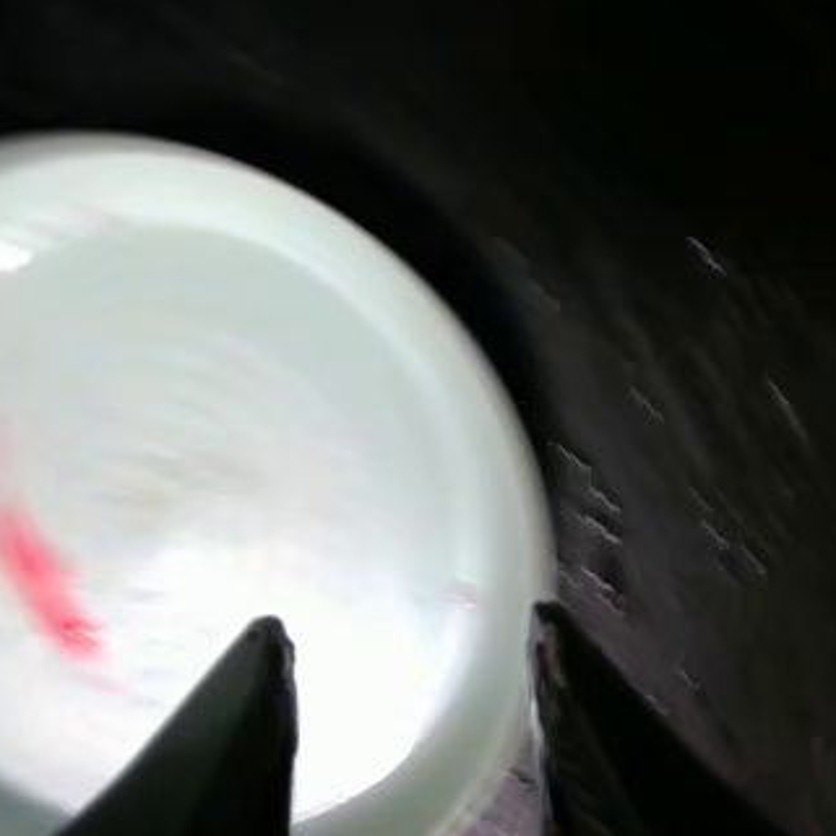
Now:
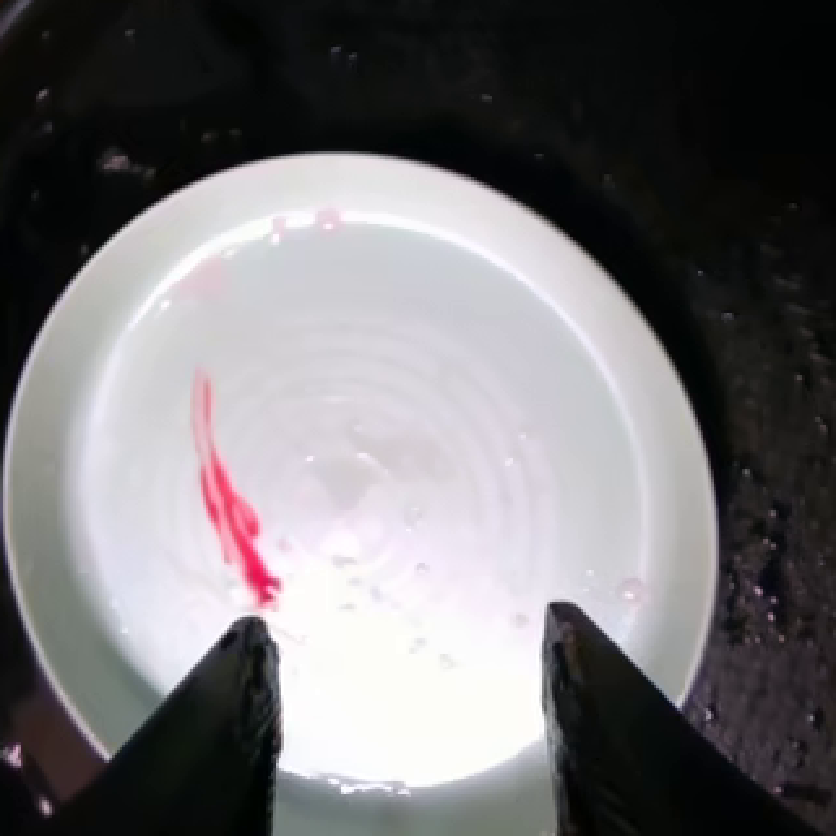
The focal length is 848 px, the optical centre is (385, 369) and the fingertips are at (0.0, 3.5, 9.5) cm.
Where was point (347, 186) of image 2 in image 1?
[120, 182]
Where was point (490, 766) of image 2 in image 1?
[366, 790]
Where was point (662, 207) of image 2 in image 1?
[470, 186]
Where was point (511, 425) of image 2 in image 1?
[326, 431]
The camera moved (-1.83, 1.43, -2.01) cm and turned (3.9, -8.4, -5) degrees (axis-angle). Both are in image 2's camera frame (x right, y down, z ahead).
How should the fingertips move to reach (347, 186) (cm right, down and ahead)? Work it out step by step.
Match in image 1: (120, 182)
Lens distortion: small
Corrected for the turn = (120, 182) rotated by (-3.9, 8.4, 5) degrees = (268, 231)
Parallax in x = 268 - 347 = -79 px
Pixels from centre = 268 - 385 = -117 px
Depth = (focal length × move right - pixels from centre × move ahead) / parallax = (848 × (-1.83) - (-117) × (-2.01)) / (-79) = (-1551.84 - 235.17) / (-79) = -1787.01 / (-79) = 22.6 cm
Right of the camera = (x - centre x) × depth / focal length = (347 - 385) × 22.6 / 848 = -1.0 cm
Down from the camera = (y - centre y) × depth / focal length = (186 - 369) × 22.6 / 848 = -4.9 cm
Offset = (right, down, depth) - fingertips = (-1.0, -4.9, 22.6) - (0.0, 3.5, 9.5) = (-1.0, -8.4, 13.1) cm
Between the fingers? no
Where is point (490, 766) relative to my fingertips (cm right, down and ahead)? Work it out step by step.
Match in image 1: (366, 790)
Lens distortion: small
Corrected for the turn = (366, 790) rotated by (-3.9, 8.4, 5) degrees = (451, 869)
Parallax in y = 869 - 766 = 103 px
Pixels from centre = 869 - 369 = 500 px
Depth = (focal length × move down - pixels from centre × move ahead) / parallax = (848 × 1.43 - 500 × (-2.01)) / 103 = (1212.64 - (-1005)) / 103 = 2217.64 / 103 = 21.5 cm
Right of the camera = (x - centre x) × depth / focal length = (490 - 385) × 21.5 / 848 = 2.7 cm
Down from the camera = (y - centre y) × depth / focal length = (766 - 369) × 21.5 / 848 = 10.1 cm
Offset = (right, down, depth) - fingertips = (2.7, 10.1, 21.5) - (0.0, 3.5, 9.5) = (2.7, 6.6, 12.0) cm
Between the fingers? no
